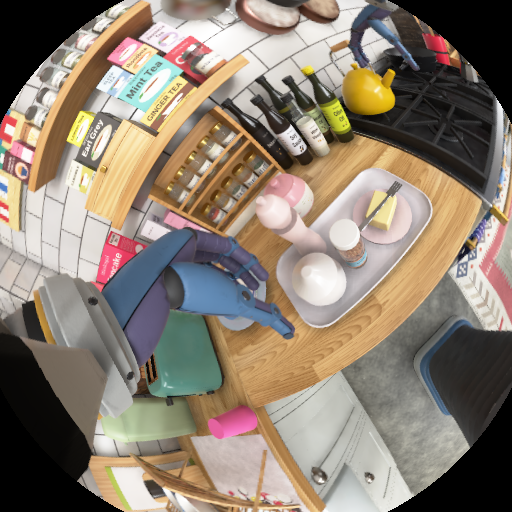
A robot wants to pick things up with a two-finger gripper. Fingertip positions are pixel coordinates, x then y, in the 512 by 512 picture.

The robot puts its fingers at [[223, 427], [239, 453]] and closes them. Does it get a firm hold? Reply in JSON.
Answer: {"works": false, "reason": "finger_hits_object"}

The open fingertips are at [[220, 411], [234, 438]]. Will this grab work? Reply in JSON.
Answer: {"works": true}

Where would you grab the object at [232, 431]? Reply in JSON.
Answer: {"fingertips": [[220, 411], [235, 438]]}

